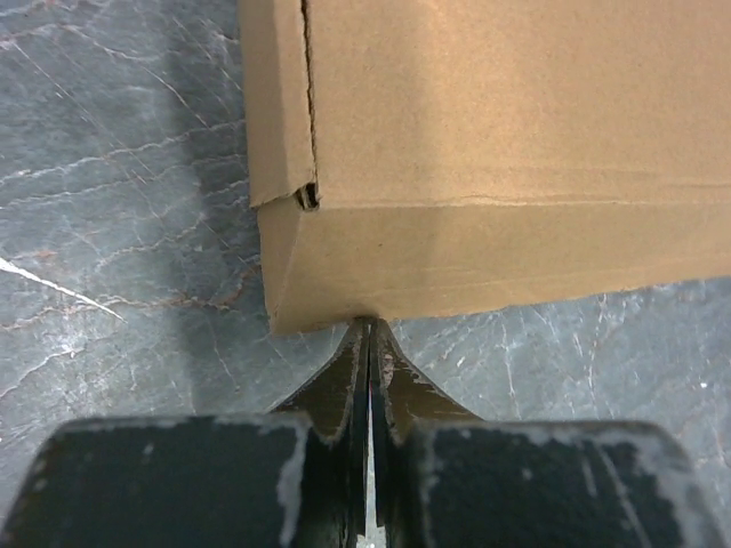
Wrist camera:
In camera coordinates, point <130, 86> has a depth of 13 centimetres.
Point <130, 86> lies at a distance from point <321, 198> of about 8 centimetres.
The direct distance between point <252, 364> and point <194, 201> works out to 6 centimetres.
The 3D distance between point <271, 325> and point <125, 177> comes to 6 centimetres.
